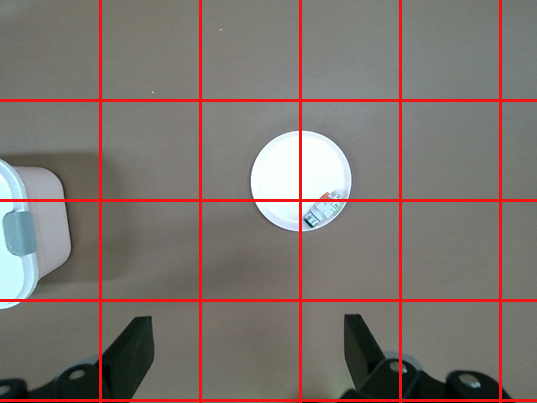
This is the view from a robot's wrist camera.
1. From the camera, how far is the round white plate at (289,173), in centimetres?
61.3 centimetres
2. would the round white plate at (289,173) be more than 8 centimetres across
yes
